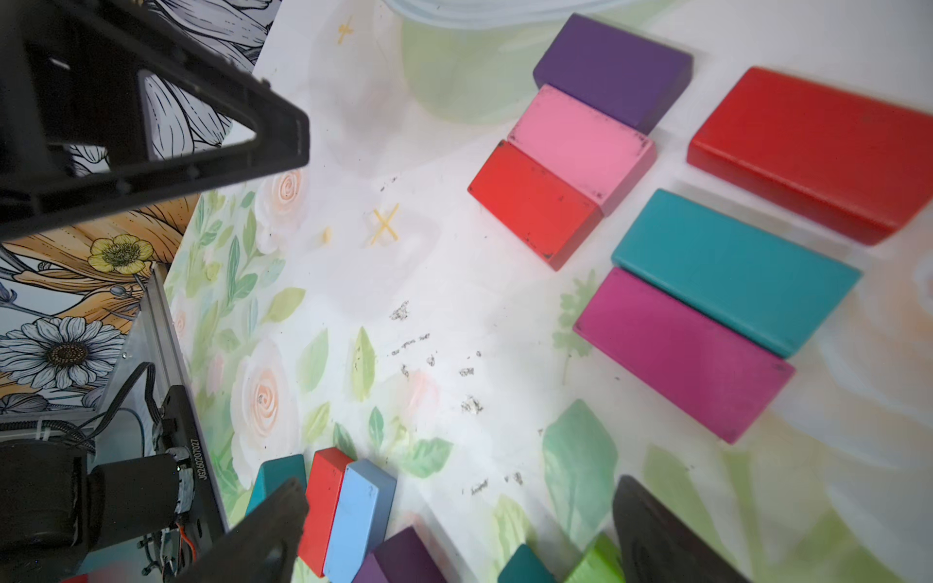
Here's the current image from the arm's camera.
Q: What side-to-side motion aligns the claw with the teal block at (766,286), in m?
A: 0.096 m to the right
Q: pointing at the pink block at (714,373): required horizontal and vertical move
Answer in m.
A: 0.084 m to the right, then 0.021 m up
Q: How far forward of the tool tip is the pink block at (714,373), along the tool axis, in m?
A: 0.025 m
Q: Looking down the gripper's axis, how far ahead of the tips is the teal block at (766,286), in m?
A: 0.032 m
